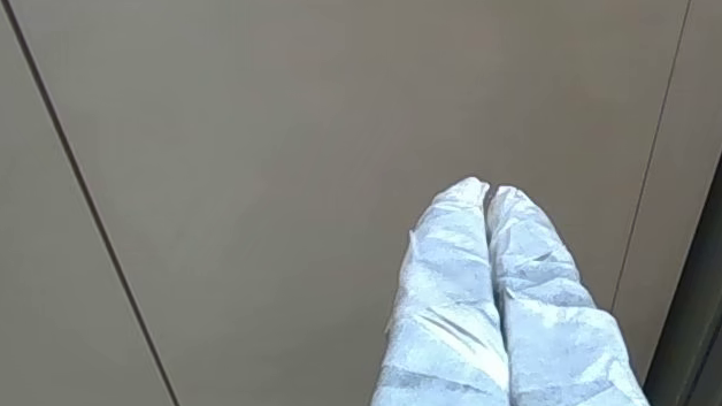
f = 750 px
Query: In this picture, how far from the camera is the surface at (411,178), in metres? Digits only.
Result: 0.601
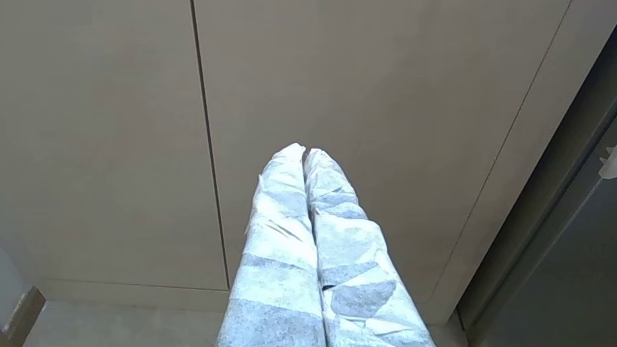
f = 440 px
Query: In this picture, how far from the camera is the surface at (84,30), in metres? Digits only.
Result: 0.546
